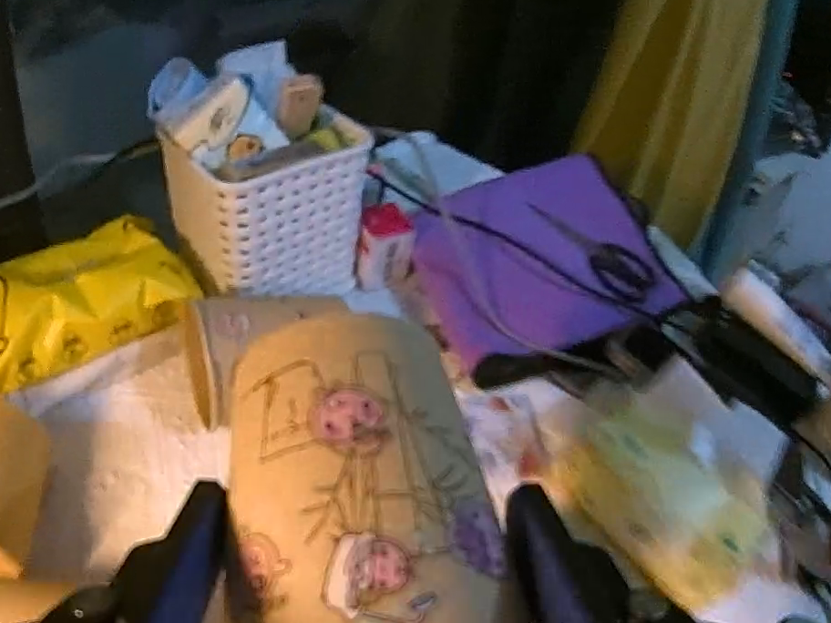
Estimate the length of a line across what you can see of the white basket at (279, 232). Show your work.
Actual size ≈ 11.4 cm
Edges: (175, 225), (361, 196)
Apparent size = √((361 − 175)² + (225 − 196)²) = 188 px
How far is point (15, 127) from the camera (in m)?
0.27
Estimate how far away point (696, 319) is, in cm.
37.1
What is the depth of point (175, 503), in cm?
26.8
